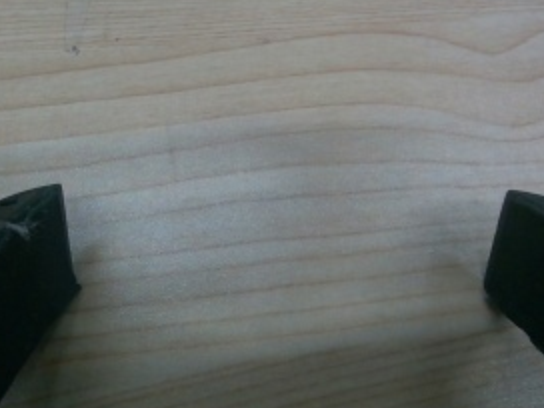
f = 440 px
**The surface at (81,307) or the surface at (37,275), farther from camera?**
surface at (81,307)

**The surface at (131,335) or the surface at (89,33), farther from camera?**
surface at (89,33)

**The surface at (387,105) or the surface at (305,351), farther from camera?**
surface at (387,105)

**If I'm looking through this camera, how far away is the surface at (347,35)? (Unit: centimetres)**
13.1

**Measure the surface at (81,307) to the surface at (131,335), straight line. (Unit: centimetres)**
1.3

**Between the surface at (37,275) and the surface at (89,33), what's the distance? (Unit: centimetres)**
8.4

